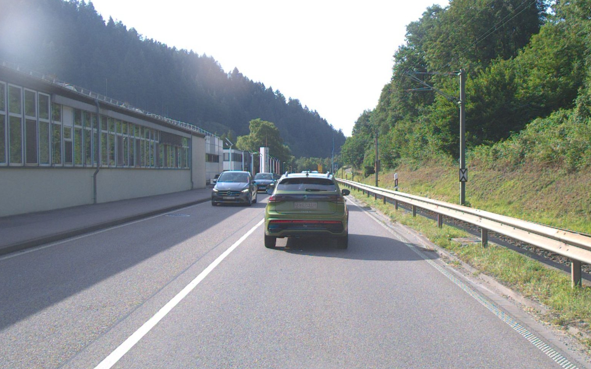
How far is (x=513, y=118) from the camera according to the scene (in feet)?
190

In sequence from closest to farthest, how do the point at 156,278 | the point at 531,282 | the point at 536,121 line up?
the point at 531,282
the point at 156,278
the point at 536,121

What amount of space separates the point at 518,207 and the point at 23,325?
95.1ft

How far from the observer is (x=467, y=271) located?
9857 mm

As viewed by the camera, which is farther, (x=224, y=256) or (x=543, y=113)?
(x=543, y=113)

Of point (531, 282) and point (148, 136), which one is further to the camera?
point (148, 136)

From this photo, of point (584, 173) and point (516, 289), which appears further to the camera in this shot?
point (584, 173)

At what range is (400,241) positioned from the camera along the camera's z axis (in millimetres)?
14116

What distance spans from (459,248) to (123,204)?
1736 cm

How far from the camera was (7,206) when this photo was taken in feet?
60.7

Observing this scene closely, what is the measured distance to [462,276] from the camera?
367 inches

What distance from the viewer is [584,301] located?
645cm

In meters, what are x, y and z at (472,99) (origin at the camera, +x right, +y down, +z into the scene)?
(16.99, -7.83, 58.25)

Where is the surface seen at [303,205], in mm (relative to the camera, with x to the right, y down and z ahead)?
(148, 387, 11771)

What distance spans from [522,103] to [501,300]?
55577mm

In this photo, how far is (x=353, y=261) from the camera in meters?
10.8

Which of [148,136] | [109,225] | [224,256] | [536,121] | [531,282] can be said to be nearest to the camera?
[531,282]

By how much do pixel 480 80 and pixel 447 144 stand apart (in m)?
6.68

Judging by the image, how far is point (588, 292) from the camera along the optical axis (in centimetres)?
689

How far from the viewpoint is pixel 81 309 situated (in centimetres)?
701

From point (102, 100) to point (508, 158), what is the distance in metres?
29.9

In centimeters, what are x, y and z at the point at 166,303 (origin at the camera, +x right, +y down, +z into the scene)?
(-150, 133, 731)

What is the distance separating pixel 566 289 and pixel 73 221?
13776 millimetres
